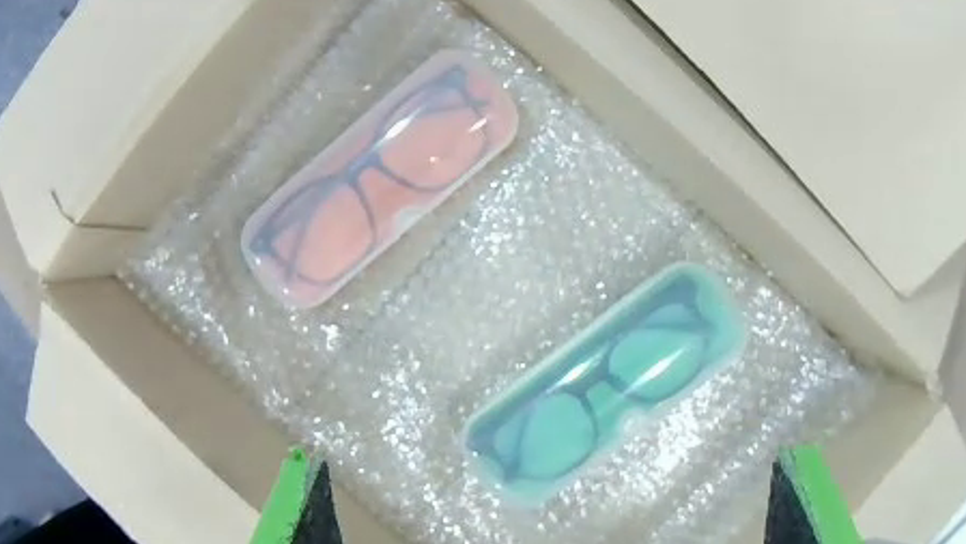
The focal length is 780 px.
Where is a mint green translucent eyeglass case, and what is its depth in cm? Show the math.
Pixel: (601, 383)
Edges: (486, 467), (726, 293)
Size in pixels = sqrt((726 - 486)^2 + (467 - 293)^2) = 296 px
Actual size ≈ 14.9 cm
Distance from the camera = focal length * actual size / size in pixels = 780 * 14.9 / 296 = 39.3 cm
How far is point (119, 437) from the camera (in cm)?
34.9
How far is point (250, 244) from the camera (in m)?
0.424
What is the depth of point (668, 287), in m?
0.379
